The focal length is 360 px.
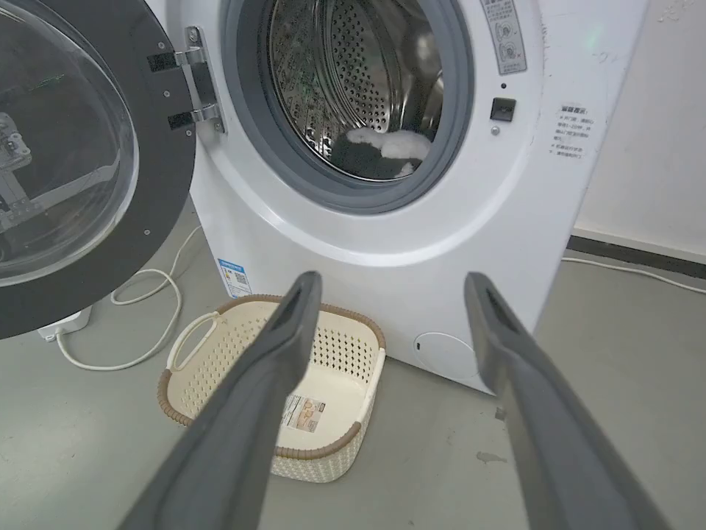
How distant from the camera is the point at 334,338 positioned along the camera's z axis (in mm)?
635

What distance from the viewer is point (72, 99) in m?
0.405

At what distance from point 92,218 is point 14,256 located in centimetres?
8.8

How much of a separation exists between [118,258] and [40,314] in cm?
10.7

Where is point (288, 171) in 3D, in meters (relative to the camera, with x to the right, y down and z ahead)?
(-0.096, -0.140, 0.548)

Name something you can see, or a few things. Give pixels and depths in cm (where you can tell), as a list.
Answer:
- door (24, 163): 40.1 cm
- white cable (176, 312)

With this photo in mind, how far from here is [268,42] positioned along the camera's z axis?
0.512 metres

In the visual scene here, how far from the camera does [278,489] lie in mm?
536

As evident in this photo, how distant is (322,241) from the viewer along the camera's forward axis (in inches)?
23.31

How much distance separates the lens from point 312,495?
527 mm

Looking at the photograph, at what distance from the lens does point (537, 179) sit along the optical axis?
1.160 feet

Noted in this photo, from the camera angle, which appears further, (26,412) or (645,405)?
(26,412)

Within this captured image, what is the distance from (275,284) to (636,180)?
82.5 centimetres

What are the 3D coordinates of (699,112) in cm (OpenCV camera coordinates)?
(68.6, -30.4, 63.4)

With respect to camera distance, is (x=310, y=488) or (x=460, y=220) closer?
(x=460, y=220)

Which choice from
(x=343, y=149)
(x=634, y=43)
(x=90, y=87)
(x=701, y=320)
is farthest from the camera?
(x=701, y=320)

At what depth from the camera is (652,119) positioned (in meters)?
0.680

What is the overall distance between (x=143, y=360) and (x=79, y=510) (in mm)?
269
